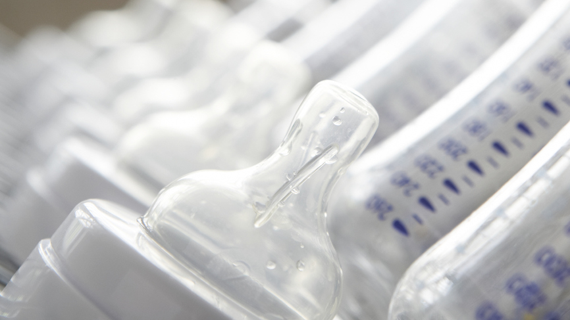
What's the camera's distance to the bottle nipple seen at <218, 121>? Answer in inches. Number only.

11.2

